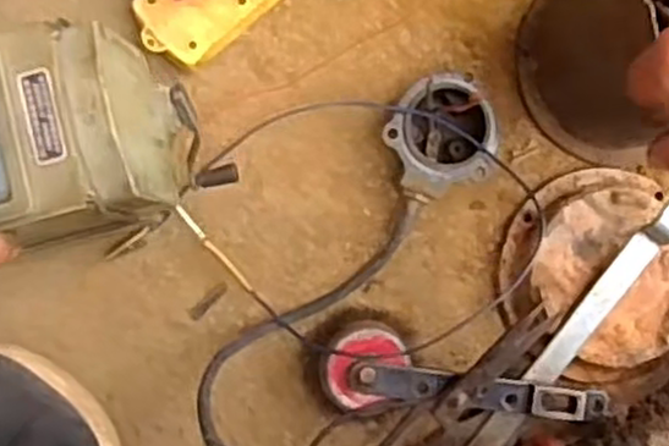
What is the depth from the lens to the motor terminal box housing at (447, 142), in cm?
61.8
